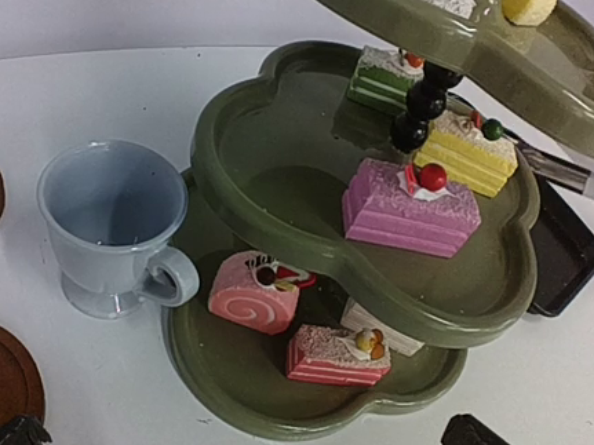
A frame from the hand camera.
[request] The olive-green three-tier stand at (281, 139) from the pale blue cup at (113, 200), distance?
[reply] Approx. 4.7 in.
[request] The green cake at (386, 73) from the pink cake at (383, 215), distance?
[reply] Approx. 5.2 in.
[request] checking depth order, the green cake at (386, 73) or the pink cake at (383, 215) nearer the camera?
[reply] The pink cake.
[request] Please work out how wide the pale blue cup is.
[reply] Approx. 3.1 in.
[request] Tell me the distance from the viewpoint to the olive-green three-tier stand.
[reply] Approx. 10.7 in.
